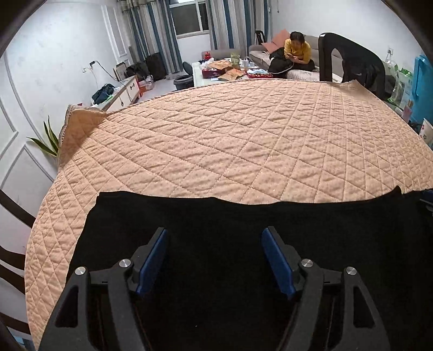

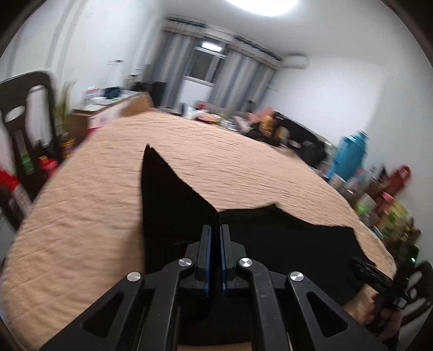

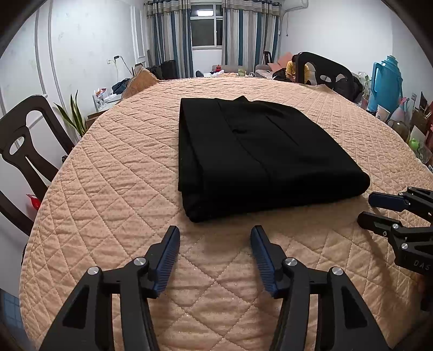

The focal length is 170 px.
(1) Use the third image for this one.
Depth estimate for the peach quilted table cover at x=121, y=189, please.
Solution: 15.8 centimetres
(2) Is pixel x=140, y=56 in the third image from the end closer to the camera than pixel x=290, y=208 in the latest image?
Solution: no
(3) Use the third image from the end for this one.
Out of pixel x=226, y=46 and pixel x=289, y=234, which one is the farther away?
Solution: pixel x=226, y=46
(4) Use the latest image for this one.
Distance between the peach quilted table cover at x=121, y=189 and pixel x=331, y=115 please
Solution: 47.9 centimetres
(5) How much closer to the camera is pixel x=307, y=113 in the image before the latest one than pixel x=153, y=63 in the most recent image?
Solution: 50.6 centimetres
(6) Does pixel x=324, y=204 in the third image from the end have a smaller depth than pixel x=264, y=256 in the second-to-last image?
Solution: yes
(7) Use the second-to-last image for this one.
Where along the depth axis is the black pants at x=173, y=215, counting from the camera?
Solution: 15.2 centimetres
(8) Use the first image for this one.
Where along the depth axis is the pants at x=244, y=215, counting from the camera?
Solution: 12.8 centimetres
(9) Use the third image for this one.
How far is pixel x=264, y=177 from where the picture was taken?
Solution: 12.5 centimetres
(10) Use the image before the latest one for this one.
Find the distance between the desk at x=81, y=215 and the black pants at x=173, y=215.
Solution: 13.2 centimetres
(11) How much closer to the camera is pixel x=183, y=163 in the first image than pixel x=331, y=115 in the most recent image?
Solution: 15.1 centimetres
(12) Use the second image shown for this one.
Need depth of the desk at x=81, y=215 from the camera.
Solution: 16.0 centimetres
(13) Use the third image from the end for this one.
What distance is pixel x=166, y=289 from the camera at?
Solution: 9.5 centimetres
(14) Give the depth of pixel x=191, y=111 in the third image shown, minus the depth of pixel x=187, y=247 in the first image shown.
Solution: 8.5 centimetres
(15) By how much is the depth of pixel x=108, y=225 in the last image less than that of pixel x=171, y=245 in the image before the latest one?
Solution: 2.9 centimetres
